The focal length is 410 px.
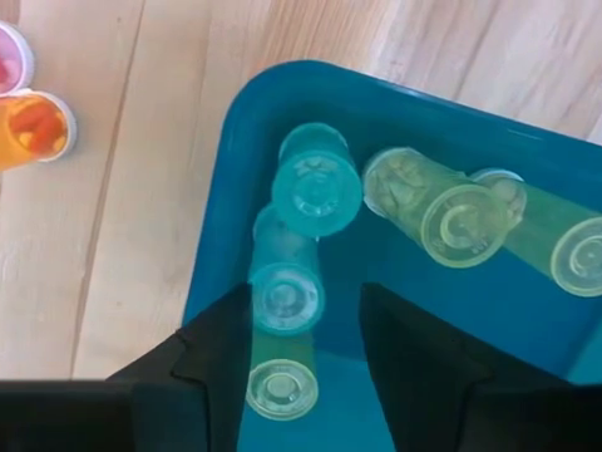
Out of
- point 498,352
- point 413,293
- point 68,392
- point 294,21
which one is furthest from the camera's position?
point 413,293

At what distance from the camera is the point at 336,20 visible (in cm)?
14.8

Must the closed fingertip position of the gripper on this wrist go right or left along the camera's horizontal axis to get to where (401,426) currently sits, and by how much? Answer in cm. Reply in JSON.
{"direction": "right", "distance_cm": 1.8}

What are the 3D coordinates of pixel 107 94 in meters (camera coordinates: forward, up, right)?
(0.152, 0.050, -0.075)

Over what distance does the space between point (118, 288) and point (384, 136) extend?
131 mm

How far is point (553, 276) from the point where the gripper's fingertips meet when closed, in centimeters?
6.6

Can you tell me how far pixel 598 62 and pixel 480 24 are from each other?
0.152ft

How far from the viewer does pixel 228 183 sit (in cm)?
16.1

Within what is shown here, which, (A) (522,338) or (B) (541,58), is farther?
(A) (522,338)

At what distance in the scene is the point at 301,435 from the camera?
203mm

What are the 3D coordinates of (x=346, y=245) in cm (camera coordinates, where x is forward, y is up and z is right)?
(17.5, -0.8, 1.9)

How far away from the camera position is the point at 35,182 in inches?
6.35

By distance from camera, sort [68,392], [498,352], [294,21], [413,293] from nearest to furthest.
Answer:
[68,392]
[498,352]
[294,21]
[413,293]

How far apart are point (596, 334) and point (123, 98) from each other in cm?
22.8

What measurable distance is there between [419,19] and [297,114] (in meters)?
0.054

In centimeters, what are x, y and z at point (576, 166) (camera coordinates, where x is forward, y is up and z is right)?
(16.8, 2.3, 10.8)

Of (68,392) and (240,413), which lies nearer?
(68,392)

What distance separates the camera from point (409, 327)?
80mm

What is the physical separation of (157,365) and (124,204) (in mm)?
121

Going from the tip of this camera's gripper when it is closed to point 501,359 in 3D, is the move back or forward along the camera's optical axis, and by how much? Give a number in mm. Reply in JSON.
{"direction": "back", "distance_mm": 41}

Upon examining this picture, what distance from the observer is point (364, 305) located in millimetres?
107

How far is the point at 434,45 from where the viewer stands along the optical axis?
6.00 inches

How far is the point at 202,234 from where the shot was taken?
17.1 cm

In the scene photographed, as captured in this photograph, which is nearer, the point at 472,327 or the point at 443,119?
the point at 443,119

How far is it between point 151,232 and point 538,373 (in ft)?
0.482

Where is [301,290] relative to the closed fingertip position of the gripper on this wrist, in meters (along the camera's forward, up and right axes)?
(0.002, 0.002, -0.002)

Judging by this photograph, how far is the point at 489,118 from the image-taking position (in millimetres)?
160
